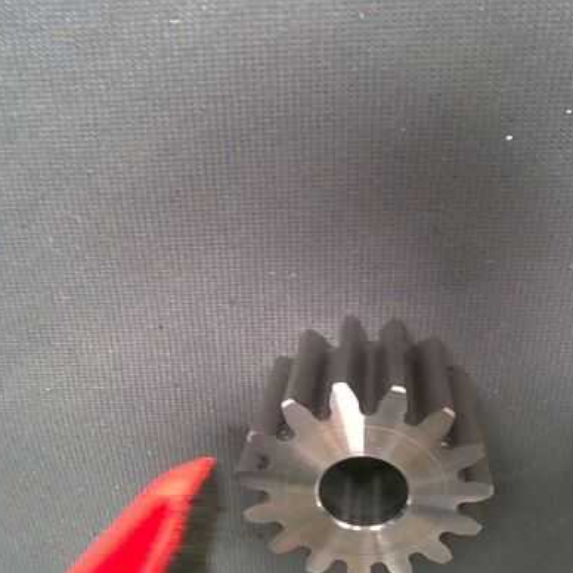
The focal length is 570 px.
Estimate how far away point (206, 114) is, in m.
0.091
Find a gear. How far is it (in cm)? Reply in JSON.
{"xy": [334, 440], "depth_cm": 8.8}
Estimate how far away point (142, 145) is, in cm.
9.3
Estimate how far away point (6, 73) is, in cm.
8.9
